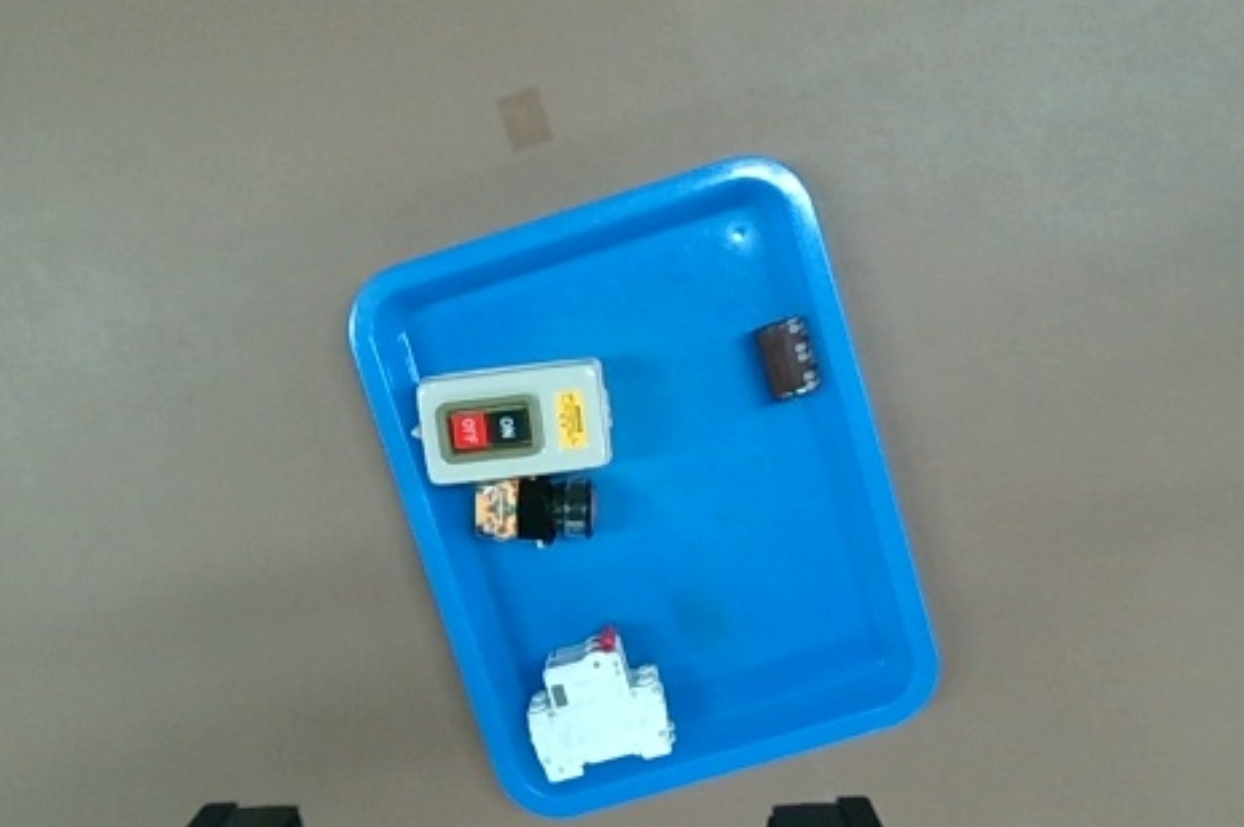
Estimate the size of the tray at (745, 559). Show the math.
Actual size ≈ 33.2 cm
Edge pixels: (562, 215), (738, 768)
Size in the image = sqrt((738 - 562)^2 + (768 - 215)^2) = 580 px
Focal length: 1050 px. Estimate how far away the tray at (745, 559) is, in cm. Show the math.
Depth = focal length * actual size / size in the image = 1050 * 33.2 / 580 = 60.1 cm
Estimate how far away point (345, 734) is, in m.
0.644
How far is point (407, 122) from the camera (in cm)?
59.1
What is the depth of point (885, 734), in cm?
63.4
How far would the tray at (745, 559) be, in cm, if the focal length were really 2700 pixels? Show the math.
Depth = focal length * actual size / size in the image = 2700 * 33.2 / 580 = 154.6 cm
